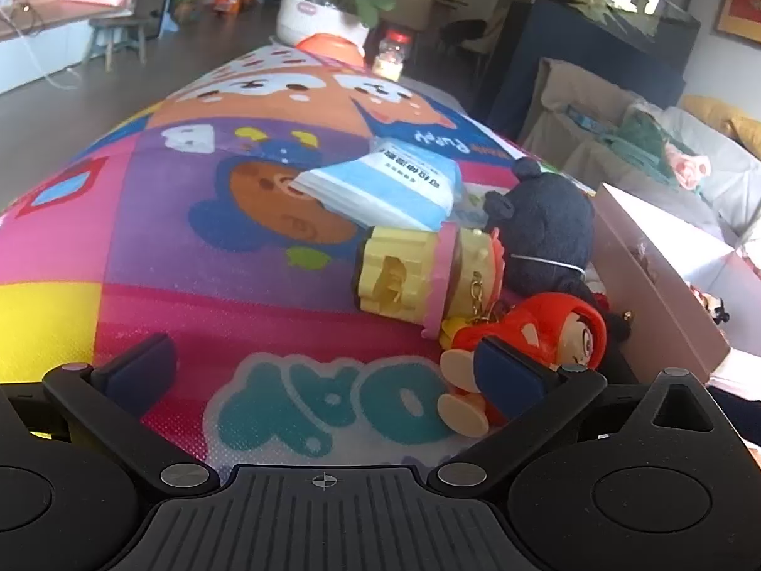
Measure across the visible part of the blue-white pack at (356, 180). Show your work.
Actual size: about 10.7 cm
Endpoints: (297, 176), (465, 189)
Size in pixels = sqrt((465 - 297)^2 + (189 - 176)^2) = 169 px
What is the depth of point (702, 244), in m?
0.324
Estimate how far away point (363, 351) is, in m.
0.200
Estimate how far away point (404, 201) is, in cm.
26.2
